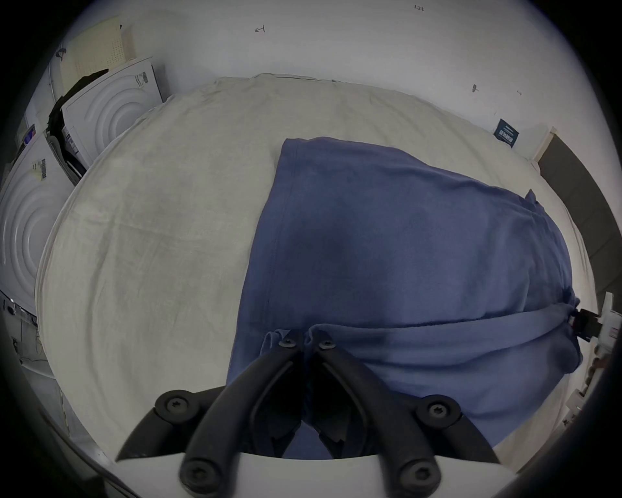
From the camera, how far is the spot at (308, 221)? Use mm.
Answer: 143 millimeters
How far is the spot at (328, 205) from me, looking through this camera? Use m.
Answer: 0.151 meters
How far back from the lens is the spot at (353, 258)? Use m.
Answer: 0.131 meters
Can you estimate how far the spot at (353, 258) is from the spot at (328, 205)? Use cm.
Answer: 5.0 centimeters
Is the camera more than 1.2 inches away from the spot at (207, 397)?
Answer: yes
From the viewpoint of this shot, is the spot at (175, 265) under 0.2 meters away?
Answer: yes
